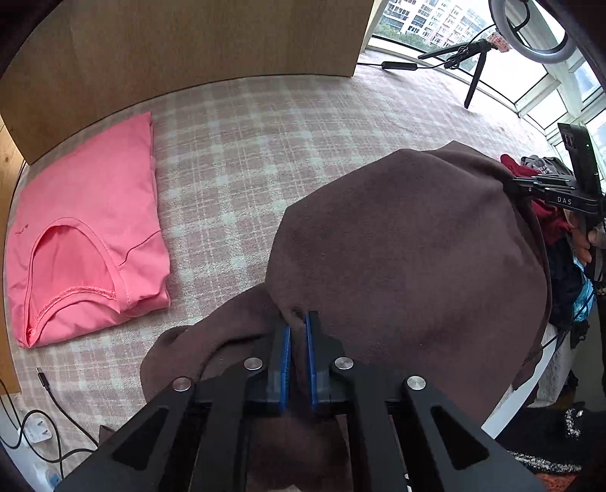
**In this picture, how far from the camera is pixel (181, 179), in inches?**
7.5

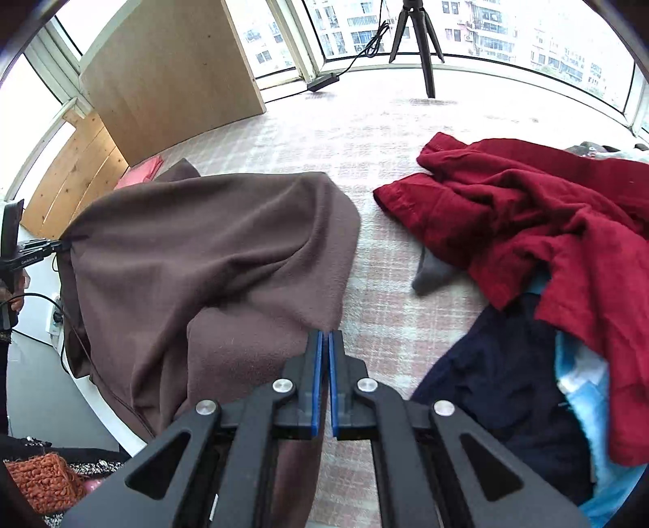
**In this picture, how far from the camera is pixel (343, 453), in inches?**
6.2

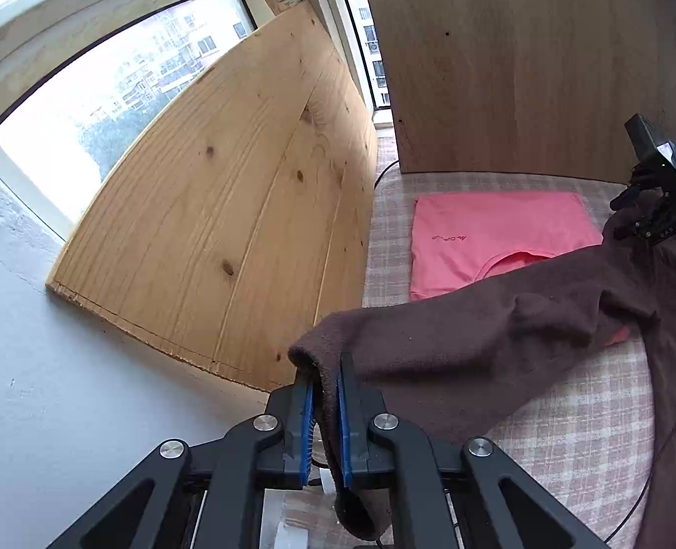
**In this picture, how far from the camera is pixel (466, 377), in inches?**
6.4

